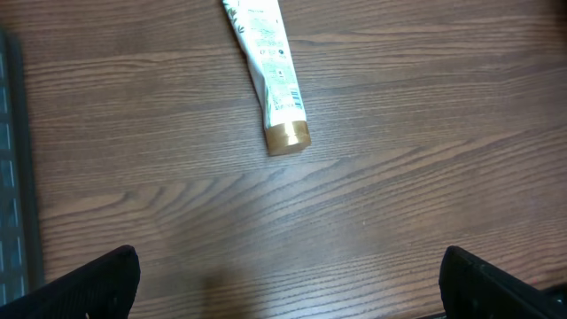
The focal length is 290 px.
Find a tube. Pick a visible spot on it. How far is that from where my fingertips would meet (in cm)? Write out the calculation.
Where the fingertips would meet: pixel (281, 262), depth ≈ 9.5 cm
Tube: pixel (254, 14), depth ≈ 33.1 cm
Ahead = object depth − fingertip depth = 33.1 − 9.5 = 23.6 cm
Right of the fingertips ≈ -3.4 cm
Down from the fingertips ≈ -20.2 cm
Distance = √(ahead² + right² + down²) = √(23.6² + (-3.4)² + (-20.2)²) = 31.2 cm
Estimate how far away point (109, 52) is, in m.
0.339
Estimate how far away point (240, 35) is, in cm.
32.4
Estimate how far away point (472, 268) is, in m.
0.075
